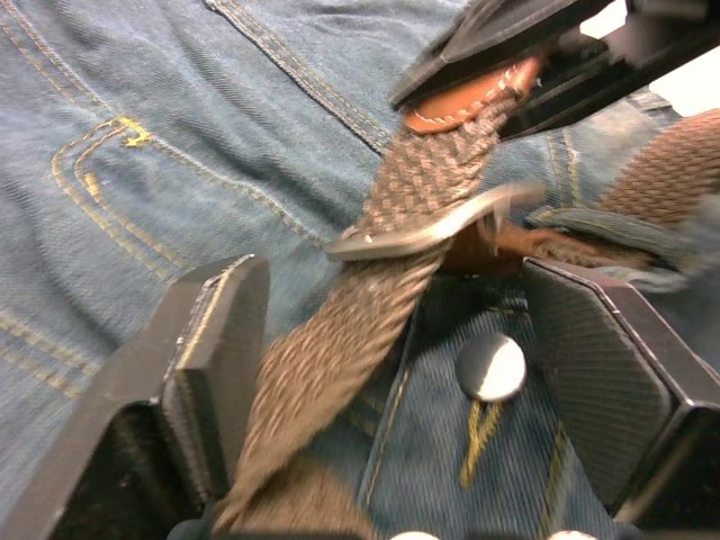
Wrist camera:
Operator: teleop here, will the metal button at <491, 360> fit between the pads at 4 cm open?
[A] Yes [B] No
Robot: [A] Yes
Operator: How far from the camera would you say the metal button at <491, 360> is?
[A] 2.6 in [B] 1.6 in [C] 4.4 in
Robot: [C] 4.4 in
